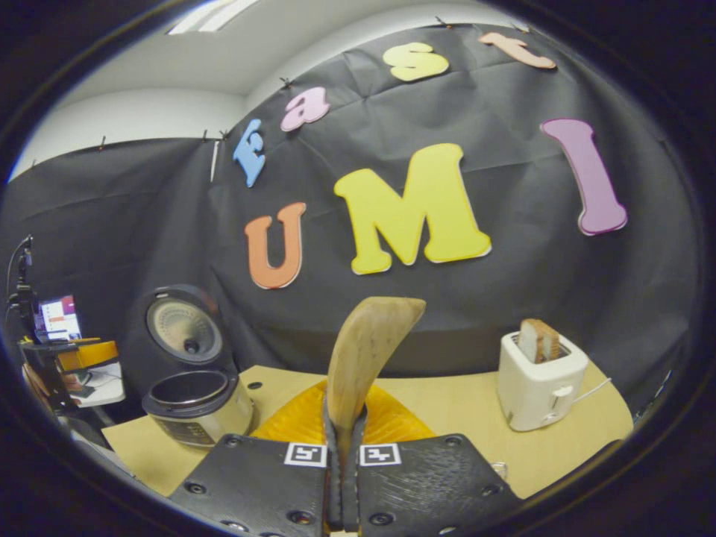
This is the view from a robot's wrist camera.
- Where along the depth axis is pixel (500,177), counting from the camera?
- 456 mm
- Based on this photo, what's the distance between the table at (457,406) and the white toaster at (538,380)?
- 243 mm
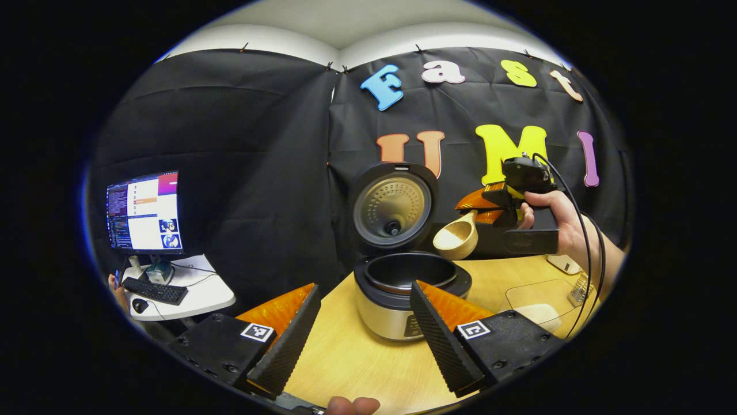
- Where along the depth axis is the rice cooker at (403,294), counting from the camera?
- 268 mm
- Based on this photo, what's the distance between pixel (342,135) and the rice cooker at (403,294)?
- 883 mm
